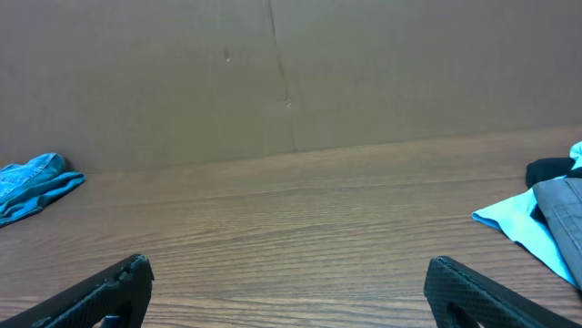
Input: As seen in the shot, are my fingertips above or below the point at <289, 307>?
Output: Above.
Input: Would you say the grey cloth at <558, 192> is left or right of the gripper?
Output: Right.
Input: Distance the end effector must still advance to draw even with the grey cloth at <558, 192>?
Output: 20.8 cm.
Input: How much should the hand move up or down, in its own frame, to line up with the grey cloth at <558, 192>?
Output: Down: 9.1 cm.
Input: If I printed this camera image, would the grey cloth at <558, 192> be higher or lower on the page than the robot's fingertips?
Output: Higher.
